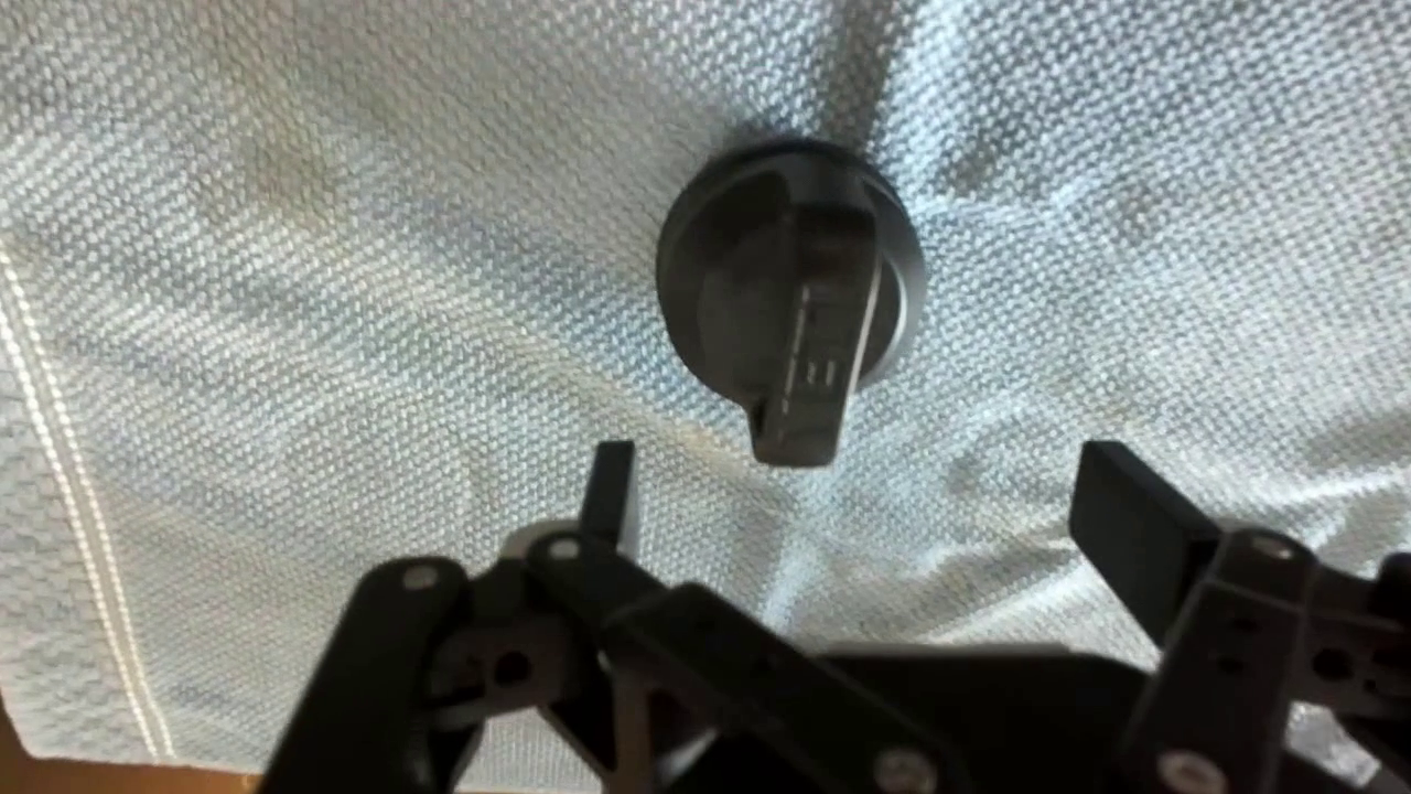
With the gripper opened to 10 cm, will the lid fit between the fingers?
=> yes
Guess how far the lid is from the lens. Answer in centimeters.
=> approx. 19.6 cm
